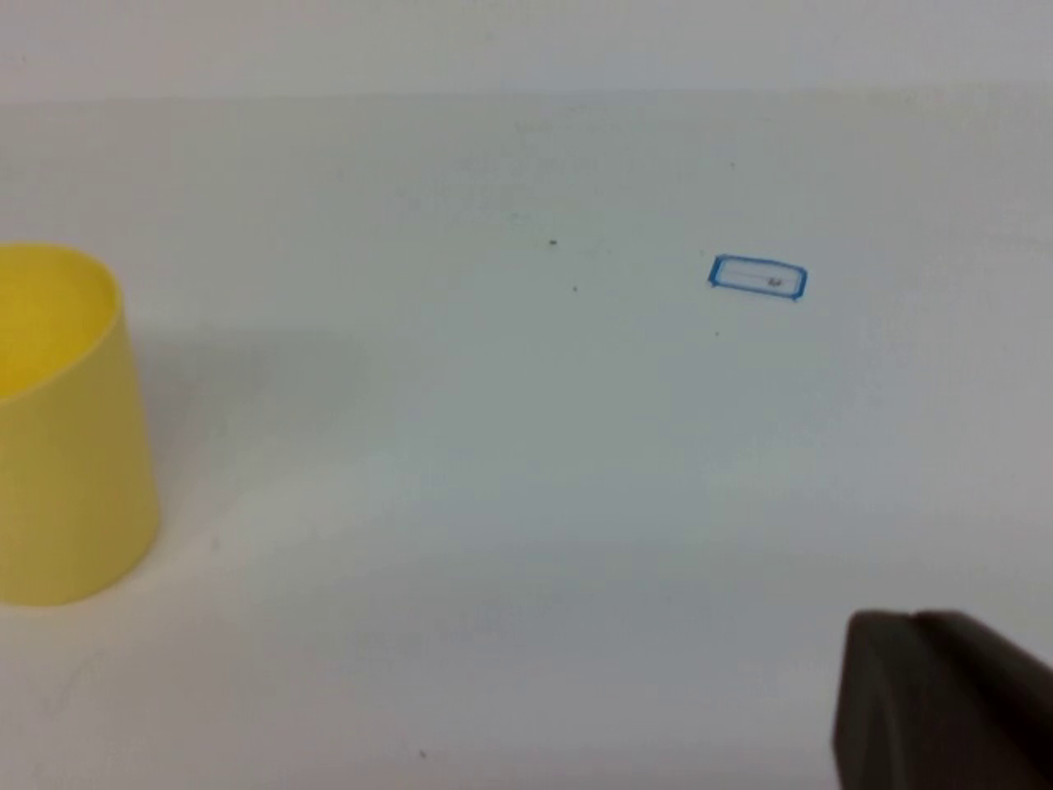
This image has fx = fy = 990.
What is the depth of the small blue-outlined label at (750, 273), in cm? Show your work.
Actual size ~ 3.6 cm
Opposite edges: (712, 267), (805, 284)
Size in pixels = sqrt((805 - 712)**2 + (284 - 267)**2) = 95 px
Depth = focal length * actual size / size in pixels = 990 * 3.6 / 95 = 37.5 cm
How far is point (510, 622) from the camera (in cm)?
27.5
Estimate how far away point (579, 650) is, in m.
0.268
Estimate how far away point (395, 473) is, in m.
0.317
